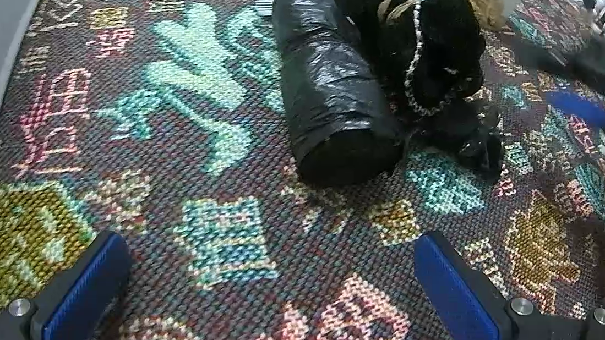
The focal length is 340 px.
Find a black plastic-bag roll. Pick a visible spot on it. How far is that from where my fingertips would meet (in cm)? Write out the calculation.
Where the fingertips would meet: pixel (267, 225), depth ≈ 13.1 cm
Black plastic-bag roll: pixel (345, 133), depth ≈ 11.4 cm
Forward = object depth - fingertip depth = 11.4 - 13.1 = -1.7 cm
Right of the fingertips ≈ 2.7 cm
Down from the fingertips ≈ -3.6 cm
Distance = sqrt(forward^2 + right^2 + down^2) = sqrt((-1.7)^2 + 2.7^2 + (-3.6)^2) = 4.8 cm
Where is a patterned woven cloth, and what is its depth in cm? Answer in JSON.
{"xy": [278, 334], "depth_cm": 10.5}
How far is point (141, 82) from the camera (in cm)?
16.0
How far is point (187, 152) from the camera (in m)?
0.14
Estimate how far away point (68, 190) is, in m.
0.12
